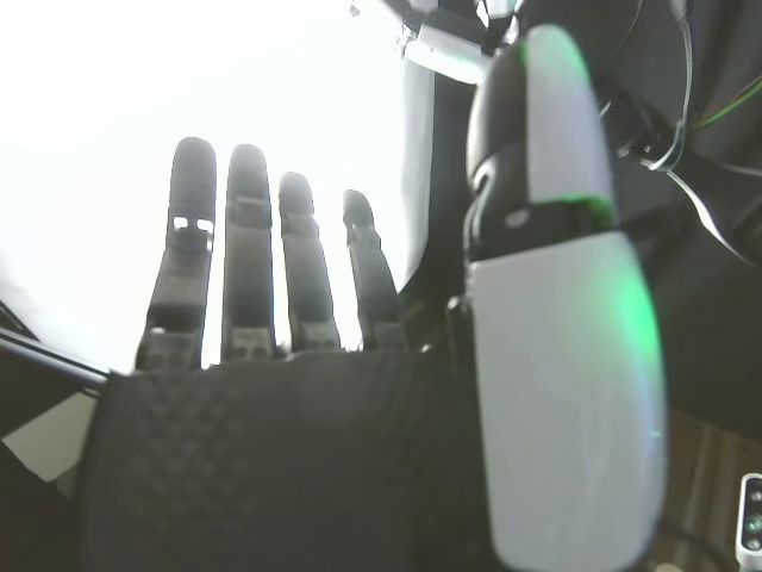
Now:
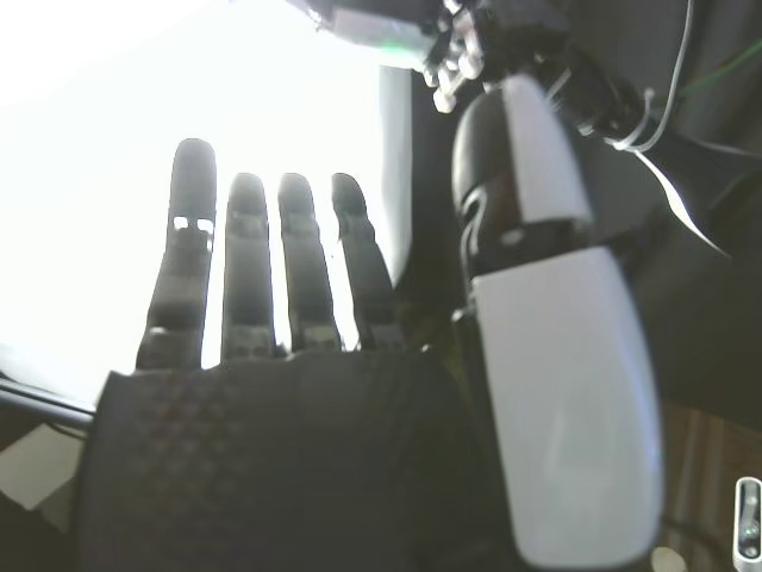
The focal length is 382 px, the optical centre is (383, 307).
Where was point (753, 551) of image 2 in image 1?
[755, 544]
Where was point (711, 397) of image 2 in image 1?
[725, 406]
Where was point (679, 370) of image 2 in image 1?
[693, 377]
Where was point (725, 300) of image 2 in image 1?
[744, 308]
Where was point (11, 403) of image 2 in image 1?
[41, 363]
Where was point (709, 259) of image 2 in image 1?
[728, 264]
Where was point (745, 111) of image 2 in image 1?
out of view
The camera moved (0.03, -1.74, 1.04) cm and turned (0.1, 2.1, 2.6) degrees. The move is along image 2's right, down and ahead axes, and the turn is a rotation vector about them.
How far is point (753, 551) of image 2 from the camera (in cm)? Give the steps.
Match in image 1: (755, 544)
Lens distortion: too large to triangulate
Estimated depth ≈ 26.0 cm
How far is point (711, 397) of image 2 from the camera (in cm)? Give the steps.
Match in image 1: (725, 406)
Lens distortion: too large to triangulate
Estimated depth ≈ 87.3 cm
